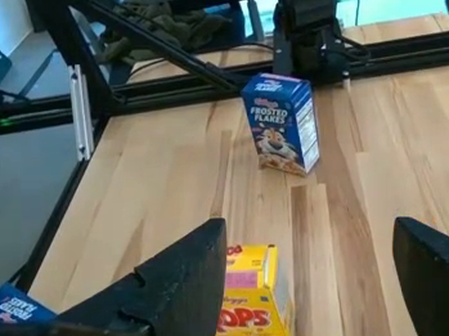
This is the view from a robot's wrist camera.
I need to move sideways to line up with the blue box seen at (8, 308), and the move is two hundred twenty millimetres to the left.
